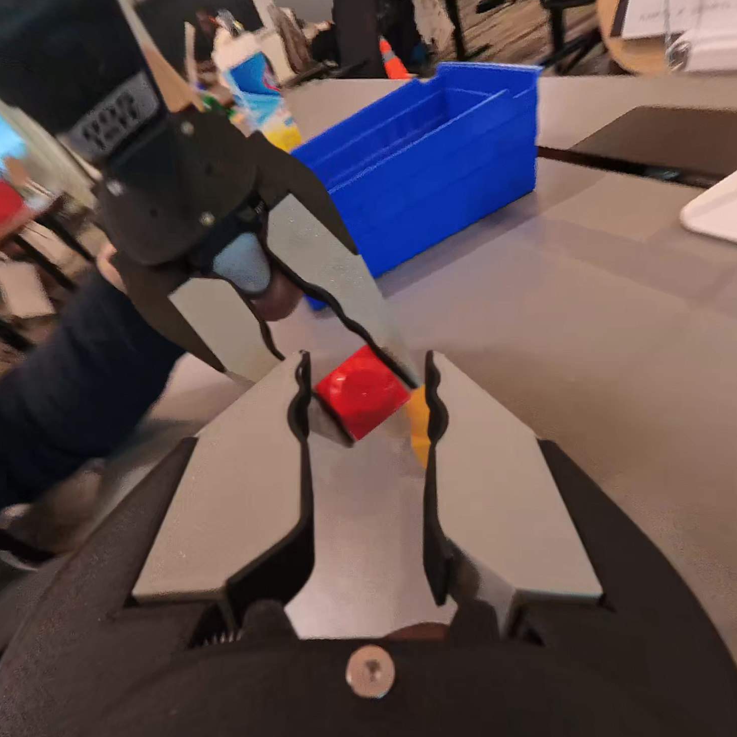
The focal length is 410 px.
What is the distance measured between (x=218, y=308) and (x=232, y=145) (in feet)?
0.234

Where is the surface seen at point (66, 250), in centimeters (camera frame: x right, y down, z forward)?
(-339.3, -129.3, 467.1)

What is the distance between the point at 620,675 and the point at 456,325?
29.8 cm

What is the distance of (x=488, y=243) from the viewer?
40.0cm

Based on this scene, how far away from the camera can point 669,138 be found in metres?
0.398

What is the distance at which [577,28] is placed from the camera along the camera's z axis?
3206mm

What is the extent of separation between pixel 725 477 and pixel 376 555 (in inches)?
6.94

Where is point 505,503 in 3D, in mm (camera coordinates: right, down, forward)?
(26, 26, 75)

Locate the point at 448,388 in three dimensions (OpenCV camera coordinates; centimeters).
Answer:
(2.2, 0.6, 11.1)

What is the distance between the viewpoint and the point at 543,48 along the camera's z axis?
3.228 metres

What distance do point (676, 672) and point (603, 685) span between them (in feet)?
0.044

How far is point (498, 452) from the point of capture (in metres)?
0.088

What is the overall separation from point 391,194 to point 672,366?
10.46 inches

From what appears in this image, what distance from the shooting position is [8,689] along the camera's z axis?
0.049m

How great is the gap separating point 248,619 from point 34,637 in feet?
0.097

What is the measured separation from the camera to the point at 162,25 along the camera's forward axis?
517.4 centimetres

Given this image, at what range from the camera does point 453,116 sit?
0.535m

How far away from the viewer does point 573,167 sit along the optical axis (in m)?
0.433
